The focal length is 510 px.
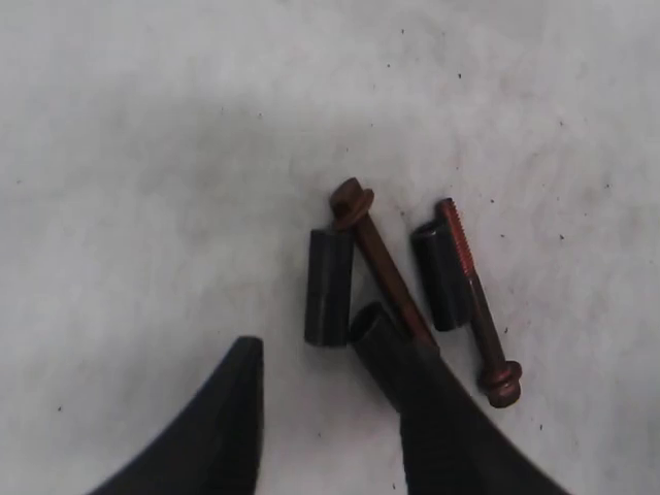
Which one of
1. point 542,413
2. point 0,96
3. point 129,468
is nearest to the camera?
point 129,468

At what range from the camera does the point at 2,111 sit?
0.143 meters

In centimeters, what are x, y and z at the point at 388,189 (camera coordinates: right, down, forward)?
(2.0, -1.3, 18.1)

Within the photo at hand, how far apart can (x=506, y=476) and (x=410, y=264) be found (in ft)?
0.365

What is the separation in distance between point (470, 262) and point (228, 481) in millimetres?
124

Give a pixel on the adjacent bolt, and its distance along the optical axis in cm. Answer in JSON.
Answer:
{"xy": [375, 263], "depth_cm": 17.1}

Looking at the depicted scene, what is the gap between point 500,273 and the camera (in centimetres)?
19.5

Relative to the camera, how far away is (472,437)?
0.273 ft

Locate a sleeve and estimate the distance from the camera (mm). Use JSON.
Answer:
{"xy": [373, 326], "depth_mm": 161}

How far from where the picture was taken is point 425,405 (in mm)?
97

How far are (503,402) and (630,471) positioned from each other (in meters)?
0.076

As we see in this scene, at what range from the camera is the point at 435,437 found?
0.297 ft

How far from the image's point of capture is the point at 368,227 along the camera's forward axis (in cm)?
16.9

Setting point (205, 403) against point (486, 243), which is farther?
point (486, 243)

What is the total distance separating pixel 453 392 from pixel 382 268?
0.256 feet

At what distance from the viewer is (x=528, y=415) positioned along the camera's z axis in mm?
199

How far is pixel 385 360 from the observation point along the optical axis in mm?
162

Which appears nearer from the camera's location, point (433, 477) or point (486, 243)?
point (433, 477)

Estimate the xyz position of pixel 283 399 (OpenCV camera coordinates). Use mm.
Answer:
(-16, 57, 168)
